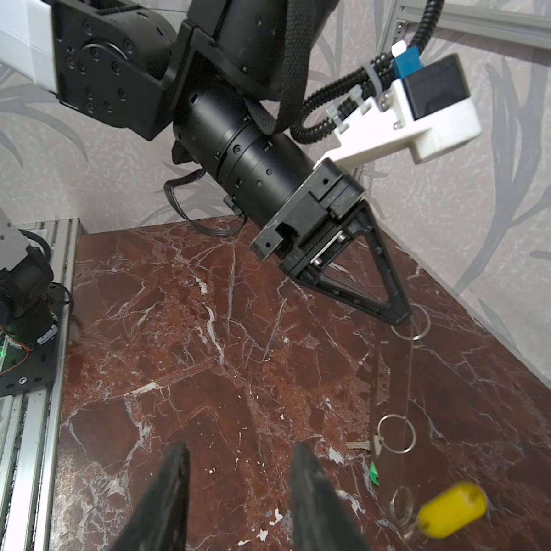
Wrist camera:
> How far left or right should I steer the arm to line up with the yellow tag @ 457,508?
Options: left: 226mm | right: 226mm
right: 226mm
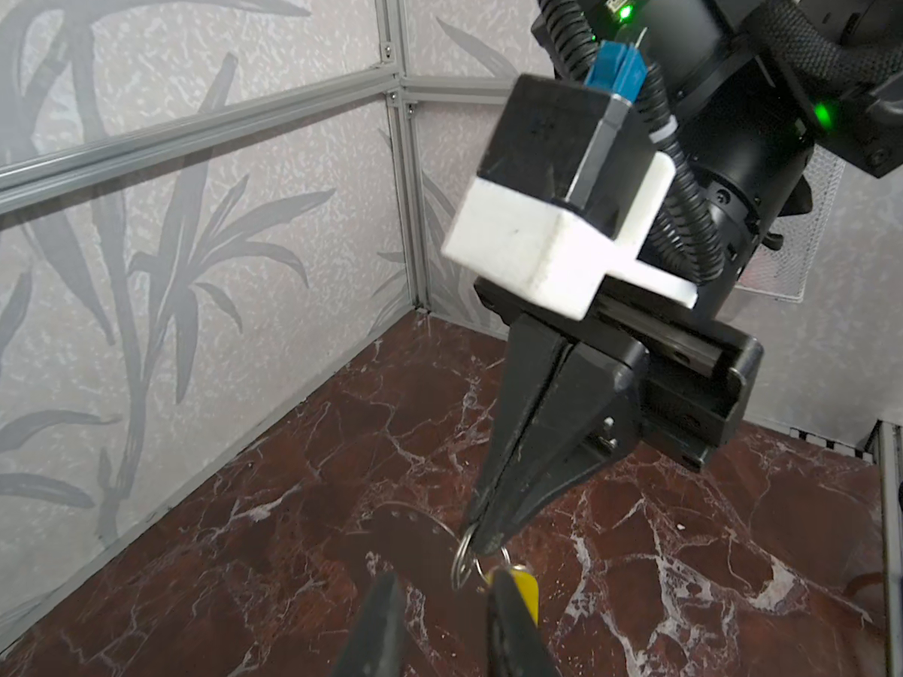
> How far left or right should I steer the arm to line up with the ribbed black hose @ 684,235?
Options: right: 84mm | left: 84mm
right: 84mm
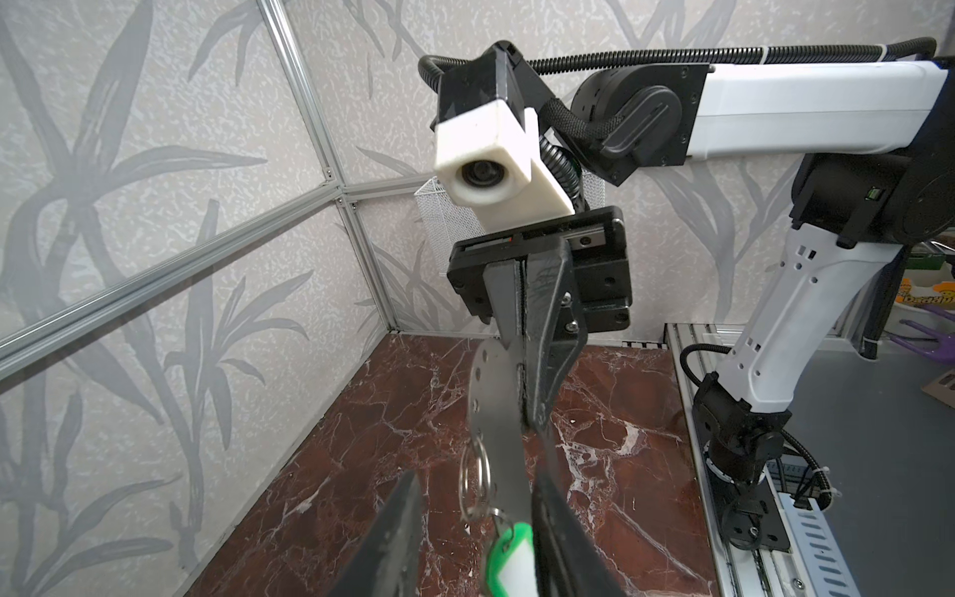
> How far left or right should I steer the arm to line up with the green-tagged key @ 512,575?
Right: 12mm.
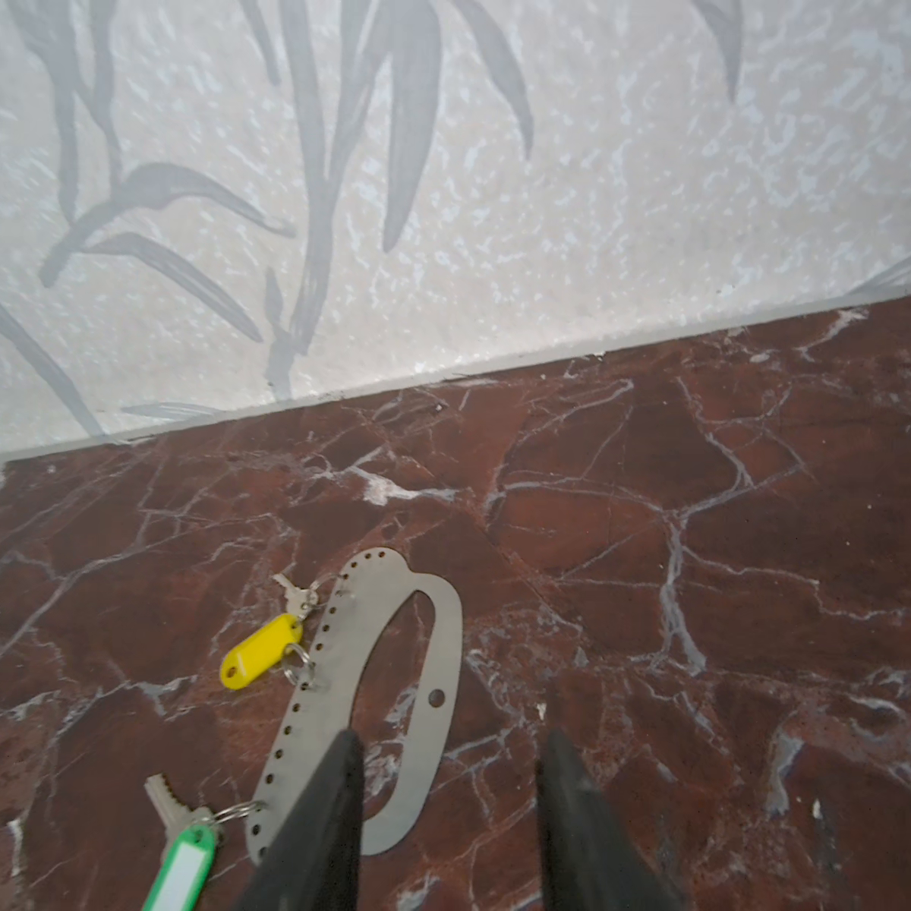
> How far left or right should I steer the arm to line up with the green oblong plastic key tag @ 190,855?
Options: right: 107mm | left: 107mm
left: 107mm
